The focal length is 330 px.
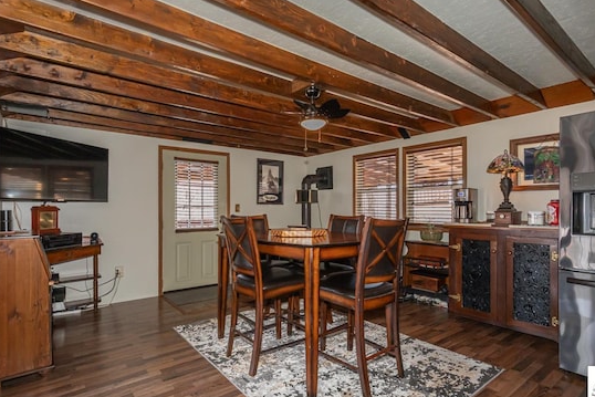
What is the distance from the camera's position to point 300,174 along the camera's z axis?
654 cm

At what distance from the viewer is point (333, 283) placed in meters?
2.35

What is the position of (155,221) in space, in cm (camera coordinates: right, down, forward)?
(-206, 34, 485)

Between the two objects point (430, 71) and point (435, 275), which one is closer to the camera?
point (430, 71)

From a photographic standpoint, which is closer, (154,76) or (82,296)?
(154,76)

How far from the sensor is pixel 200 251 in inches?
209

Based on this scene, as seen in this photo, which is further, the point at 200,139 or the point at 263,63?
the point at 200,139

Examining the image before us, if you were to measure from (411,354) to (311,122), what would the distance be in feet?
7.02

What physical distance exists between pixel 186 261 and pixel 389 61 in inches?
161

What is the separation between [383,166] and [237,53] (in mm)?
3372

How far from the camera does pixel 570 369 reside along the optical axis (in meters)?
2.36

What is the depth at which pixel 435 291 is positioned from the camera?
3.93m

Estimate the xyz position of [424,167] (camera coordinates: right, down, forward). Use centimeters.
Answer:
(178, -44, 458)

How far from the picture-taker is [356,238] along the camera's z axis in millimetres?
2655

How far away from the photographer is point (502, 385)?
2.21 metres

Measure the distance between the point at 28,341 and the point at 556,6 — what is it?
13.7 ft

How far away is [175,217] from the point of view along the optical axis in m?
5.05

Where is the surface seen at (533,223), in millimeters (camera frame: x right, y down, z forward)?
(2359, 253, 3224)

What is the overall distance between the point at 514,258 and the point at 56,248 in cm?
448

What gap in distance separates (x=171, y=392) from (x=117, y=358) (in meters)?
0.80

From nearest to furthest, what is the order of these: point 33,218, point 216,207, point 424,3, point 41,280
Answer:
point 424,3
point 41,280
point 33,218
point 216,207

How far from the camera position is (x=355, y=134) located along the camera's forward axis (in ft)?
16.2

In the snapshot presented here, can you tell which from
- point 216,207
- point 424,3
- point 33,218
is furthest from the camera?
point 216,207
